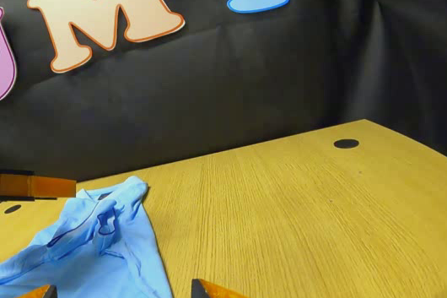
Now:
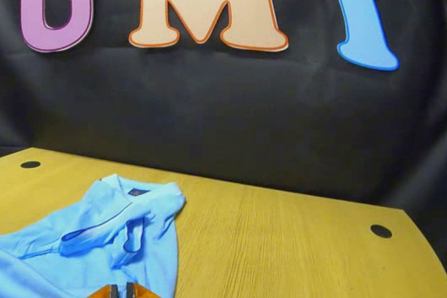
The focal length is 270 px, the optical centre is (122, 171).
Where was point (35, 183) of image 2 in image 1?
[20, 221]
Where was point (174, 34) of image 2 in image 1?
[86, 50]
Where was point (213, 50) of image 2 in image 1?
[124, 51]
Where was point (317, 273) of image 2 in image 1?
[288, 198]
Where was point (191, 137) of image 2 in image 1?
[138, 132]
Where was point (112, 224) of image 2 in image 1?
[87, 224]
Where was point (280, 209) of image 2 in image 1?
[240, 162]
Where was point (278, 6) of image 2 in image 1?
out of view
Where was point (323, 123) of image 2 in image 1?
[247, 76]
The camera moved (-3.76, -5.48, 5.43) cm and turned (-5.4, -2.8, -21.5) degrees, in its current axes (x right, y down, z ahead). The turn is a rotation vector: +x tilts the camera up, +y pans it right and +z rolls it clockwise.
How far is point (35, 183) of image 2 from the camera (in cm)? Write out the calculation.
Same point in image 1: (20, 221)
Lens distortion: too large to triangulate
Depth ~ 59.4 cm
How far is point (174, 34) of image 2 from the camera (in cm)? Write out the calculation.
Same point in image 1: (86, 50)
Lens distortion: too large to triangulate
Depth ~ 53.3 cm
